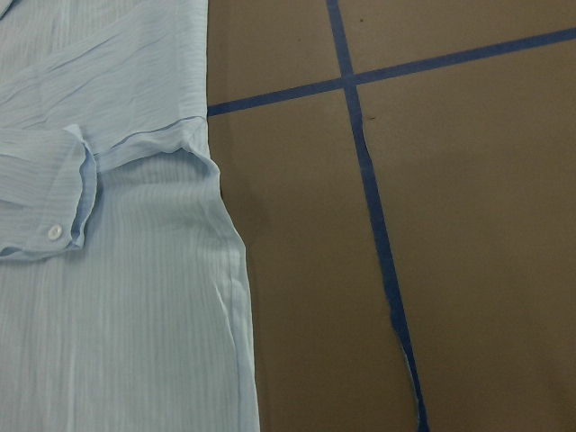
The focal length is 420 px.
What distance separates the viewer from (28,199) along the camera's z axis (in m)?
0.34

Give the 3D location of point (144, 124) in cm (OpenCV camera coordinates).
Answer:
(-11.8, -7.3, 33.8)

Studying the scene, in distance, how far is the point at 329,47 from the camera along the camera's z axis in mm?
346

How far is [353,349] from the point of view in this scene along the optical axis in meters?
0.27

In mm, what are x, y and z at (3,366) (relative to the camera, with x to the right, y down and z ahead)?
(-209, 111, 302)

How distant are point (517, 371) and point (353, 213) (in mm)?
139

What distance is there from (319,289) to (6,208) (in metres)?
0.27

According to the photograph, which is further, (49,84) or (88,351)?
(49,84)

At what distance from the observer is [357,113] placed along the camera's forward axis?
0.32 metres

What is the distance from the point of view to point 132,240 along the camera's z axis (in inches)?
12.45

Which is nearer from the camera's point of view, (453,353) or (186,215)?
(453,353)

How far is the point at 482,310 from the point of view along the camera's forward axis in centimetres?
26.2

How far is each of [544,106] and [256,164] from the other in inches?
8.42

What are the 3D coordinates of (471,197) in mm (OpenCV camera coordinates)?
(125, -12, 286)

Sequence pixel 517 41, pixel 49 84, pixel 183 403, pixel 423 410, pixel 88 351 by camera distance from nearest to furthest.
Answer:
pixel 423 410
pixel 183 403
pixel 88 351
pixel 517 41
pixel 49 84

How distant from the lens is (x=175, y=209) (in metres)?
0.32

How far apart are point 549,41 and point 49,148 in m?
0.41

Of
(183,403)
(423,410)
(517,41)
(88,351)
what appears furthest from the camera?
(517,41)

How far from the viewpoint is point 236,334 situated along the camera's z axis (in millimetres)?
280

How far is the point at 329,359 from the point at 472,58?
24.9 centimetres

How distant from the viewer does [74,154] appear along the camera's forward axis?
1.146 ft

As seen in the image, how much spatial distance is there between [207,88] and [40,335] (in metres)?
0.23

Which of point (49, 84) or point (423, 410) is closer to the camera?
point (423, 410)
